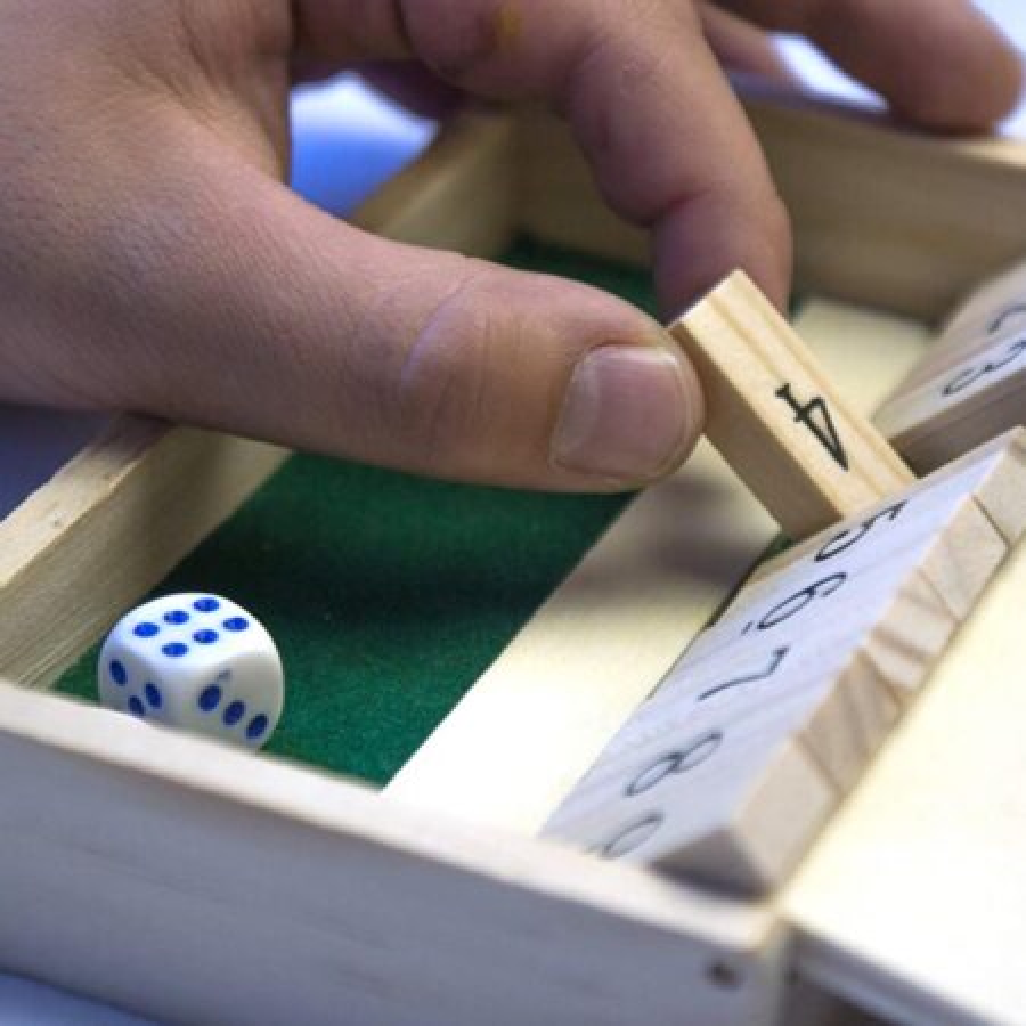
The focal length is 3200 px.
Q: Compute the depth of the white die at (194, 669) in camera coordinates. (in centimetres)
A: 27.2 cm
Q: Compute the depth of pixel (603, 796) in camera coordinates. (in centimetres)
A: 26.3 cm
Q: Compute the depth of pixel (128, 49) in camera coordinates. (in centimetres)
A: 30.4 cm
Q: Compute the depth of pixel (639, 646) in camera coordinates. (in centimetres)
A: 29.5 cm
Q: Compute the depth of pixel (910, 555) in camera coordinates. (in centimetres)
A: 26.9 cm
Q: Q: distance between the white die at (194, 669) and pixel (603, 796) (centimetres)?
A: 3.7 cm
